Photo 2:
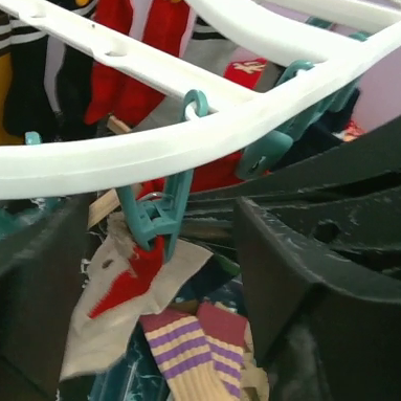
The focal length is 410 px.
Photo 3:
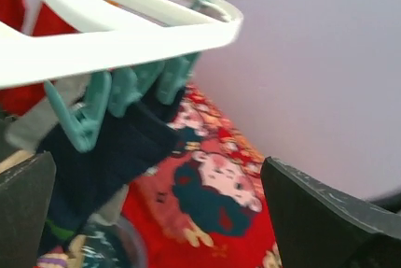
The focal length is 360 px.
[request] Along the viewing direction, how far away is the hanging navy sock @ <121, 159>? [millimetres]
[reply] About 263 mm from the camera.
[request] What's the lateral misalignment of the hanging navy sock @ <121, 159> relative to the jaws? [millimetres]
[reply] From here, 30 mm left.
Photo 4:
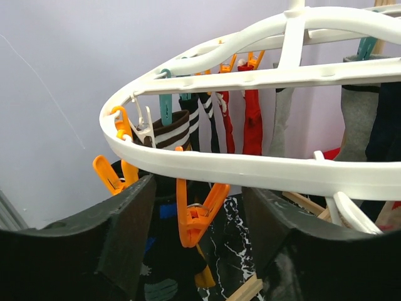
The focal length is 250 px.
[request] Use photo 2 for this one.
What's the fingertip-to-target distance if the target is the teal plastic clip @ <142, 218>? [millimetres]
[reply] The teal plastic clip @ <142, 218> is 11 mm away.
